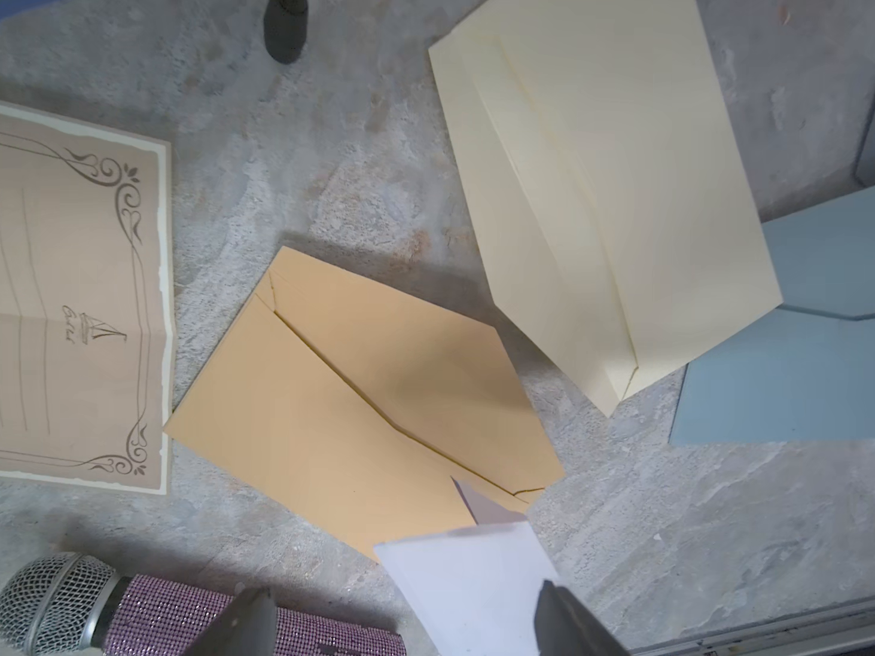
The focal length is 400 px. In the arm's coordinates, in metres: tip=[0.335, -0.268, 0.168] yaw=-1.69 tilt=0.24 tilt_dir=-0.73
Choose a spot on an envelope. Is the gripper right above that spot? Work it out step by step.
Envelope: at (353, 402)
Where the gripper would land: (372, 392)
Error right in the picture ≈ -0.012 m
Error up in the picture ≈ -0.004 m
Picture right, in the arm's axes = (cos(yaw), sin(yaw)) = (cos(-1.69), sin(-1.69)) = (-0.119, -0.993)
Picture up, in the arm's axes = (-sin(yaw), cos(yaw)) = (0.993, -0.119)
Move = error right × picture right + error up × picture up = -0.012 × (-0.119, -0.993) + (-0.004) × (0.993, -0.119) = (-0.003, 0.012) m
Target = tip + move = (0.335, -0.268) + (-0.003, 0.012) = (0.332, -0.256) m
Distance to move = √((-0.003)² + 0.012²) = 0.012 m
Lined up (within 0.02 m)? 0.012 < 0.02, so yes
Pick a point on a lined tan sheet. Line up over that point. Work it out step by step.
Lined tan sheet: at (23, 204)
Where the gripper would land: (372, 392)
Error right in the picture ≈ -0.164 m
Error up in the picture ≈ 0.096 m
Picture right, in the arm's axes = (cos(yaw), sin(yaw)) = (cos(-1.69), sin(-1.69)) = (-0.119, -0.993)
Picture up, in the arm's axes = (-sin(yaw), cos(yaw)) = (0.993, -0.119)
Move = error right × picture right + error up × picture up = -0.164 × (-0.119, -0.993) + 0.096 × (0.993, -0.119) = (0.115, 0.151) m
Target = tip + move = (0.335, -0.268) + (0.115, 0.151) = (0.450, -0.117) m
Distance to move = √(0.115² + 0.151²) = 0.190 m
Lined up before the move (within 0.02 m)? 0.190 ≥ 0.02, so no
